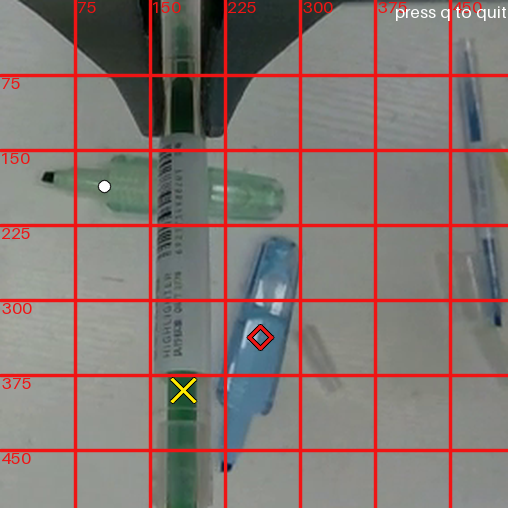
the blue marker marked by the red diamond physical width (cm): 2.7
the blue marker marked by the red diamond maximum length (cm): 11.1
